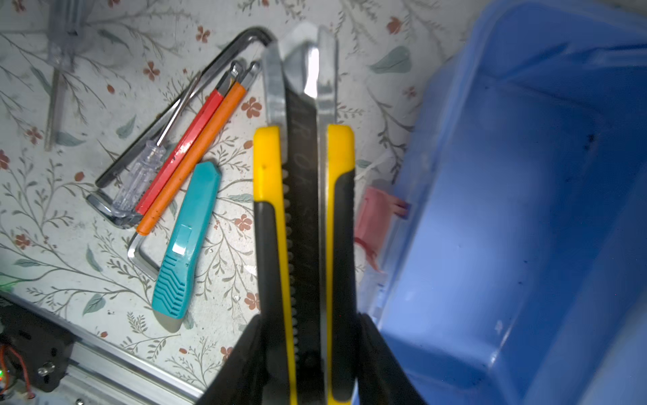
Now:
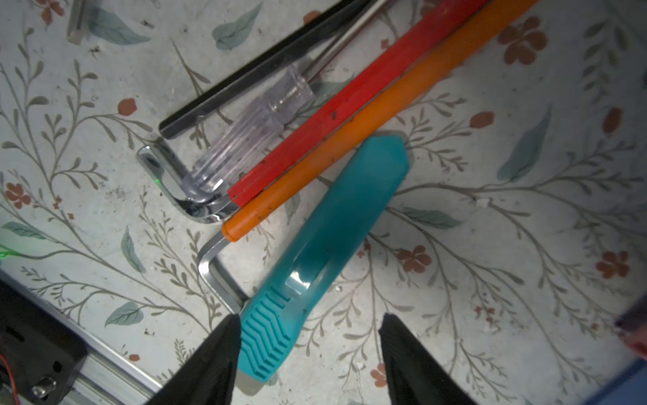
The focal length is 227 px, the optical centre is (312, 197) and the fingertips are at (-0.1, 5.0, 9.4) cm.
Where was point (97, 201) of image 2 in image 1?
[69, 233]
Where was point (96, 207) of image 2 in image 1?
[69, 236]
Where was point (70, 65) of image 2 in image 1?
[47, 162]
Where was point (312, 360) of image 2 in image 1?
[210, 302]
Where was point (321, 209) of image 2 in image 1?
[183, 205]
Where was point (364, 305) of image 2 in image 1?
[227, 257]
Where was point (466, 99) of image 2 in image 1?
[238, 136]
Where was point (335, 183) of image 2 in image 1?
[187, 190]
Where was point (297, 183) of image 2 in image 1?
[168, 195]
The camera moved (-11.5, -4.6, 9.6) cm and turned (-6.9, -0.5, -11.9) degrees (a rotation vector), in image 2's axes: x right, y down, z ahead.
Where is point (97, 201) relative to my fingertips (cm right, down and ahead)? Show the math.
Match in image 1: (69, 233)
Lens distortion: small
Corrected for the turn = (69, 233) rotated by (6.9, 0.5, 11.9) degrees = (73, 155)
Disparity in y = 155 - 201 = -46 px
Pixels from centre = 155 - 197 = -42 px
Depth = (focal length · move down - pixels from centre · move ahead) / disparity = (227 · (-4.6) - (-42) · 9.6) / (-46) = (-1044.2 - (-403.2)) / (-46) = -641 / (-46) = 13.9 cm
Right of the camera = (x - centre x) · depth / focal length = (97 - 312) · 13.9 / 227 = -13.2 cm
Down from the camera = (y - centre y) · depth / focal length = (201 - 197) · 13.9 / 227 = 0.2 cm
Offset = (right, down, depth) - fingertips = (-13.2, 0.2, 13.9) - (-0.1, 5.0, 9.4) = (-13.1, -4.8, 4.5) cm
Between the fingers? no
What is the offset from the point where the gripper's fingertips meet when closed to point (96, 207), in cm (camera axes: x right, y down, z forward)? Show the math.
Match in image 1: (69, 236)
Lens distortion: small
Corrected for the turn = (69, 236) rotated by (6.9, 0.5, 11.9) degrees = (73, 158)
Disparity in y = 158 - 207 = -49 px
Pixels from centre = 158 - 197 = -39 px
Depth = (focal length · move down - pixels from centre · move ahead) / disparity = (227 · (-4.6) - (-39) · 9.6) / (-49) = (-1044.2 - (-374.4)) / (-49) = -669.8 / (-49) = 13.7 cm
Right of the camera = (x - centre x) · depth / focal length = (96 - 312) · 13.7 / 227 = -13.0 cm
Down from the camera = (y - centre y) · depth / focal length = (207 - 197) · 13.7 / 227 = 0.6 cm
Offset = (right, down, depth) - fingertips = (-13.0, 0.6, 13.7) - (-0.1, 5.0, 9.4) = (-12.9, -4.4, 4.3) cm
Between the fingers? no
